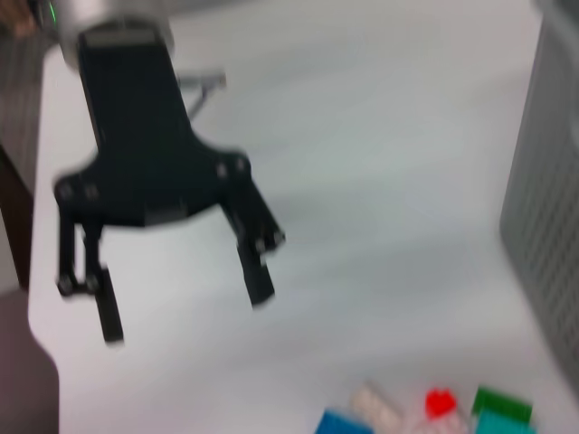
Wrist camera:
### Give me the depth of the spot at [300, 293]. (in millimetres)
402 millimeters

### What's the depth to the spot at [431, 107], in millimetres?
518 millimeters

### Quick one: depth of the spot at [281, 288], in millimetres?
407 millimeters

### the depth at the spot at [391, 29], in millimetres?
610 millimeters

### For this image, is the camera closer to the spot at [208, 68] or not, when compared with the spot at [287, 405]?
nope

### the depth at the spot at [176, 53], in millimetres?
633 millimeters

